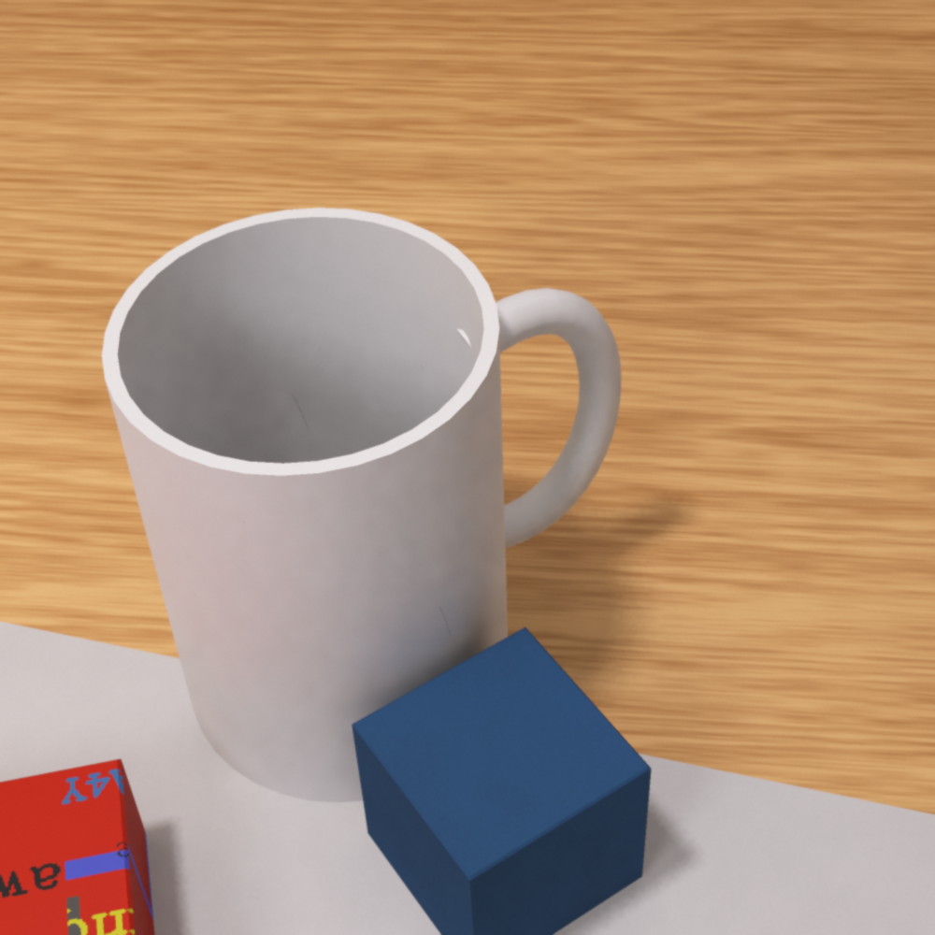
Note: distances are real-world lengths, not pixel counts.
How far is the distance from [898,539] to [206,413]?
0.597 ft

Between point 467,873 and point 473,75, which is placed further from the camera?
point 473,75

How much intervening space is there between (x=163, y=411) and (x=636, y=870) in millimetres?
143

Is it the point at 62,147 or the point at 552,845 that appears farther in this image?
the point at 62,147

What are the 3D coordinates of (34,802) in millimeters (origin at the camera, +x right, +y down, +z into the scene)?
(-91, 70, 347)

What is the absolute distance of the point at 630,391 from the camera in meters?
0.472

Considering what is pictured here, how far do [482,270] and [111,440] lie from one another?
0.413 feet

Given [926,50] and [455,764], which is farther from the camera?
[926,50]

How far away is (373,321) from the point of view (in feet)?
1.221

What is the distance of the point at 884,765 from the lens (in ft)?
1.259

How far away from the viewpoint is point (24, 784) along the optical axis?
0.350 meters

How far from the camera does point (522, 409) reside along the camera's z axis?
0.468 meters

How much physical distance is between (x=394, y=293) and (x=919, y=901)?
0.175m

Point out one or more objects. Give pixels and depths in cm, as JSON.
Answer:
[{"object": "mug", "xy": [347, 539], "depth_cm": 31.6}]

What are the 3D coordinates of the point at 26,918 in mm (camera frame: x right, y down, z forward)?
(-87, 89, 329)

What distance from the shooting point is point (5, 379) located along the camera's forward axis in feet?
1.588

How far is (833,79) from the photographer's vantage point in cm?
57.5

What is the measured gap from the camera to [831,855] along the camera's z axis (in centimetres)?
36.8
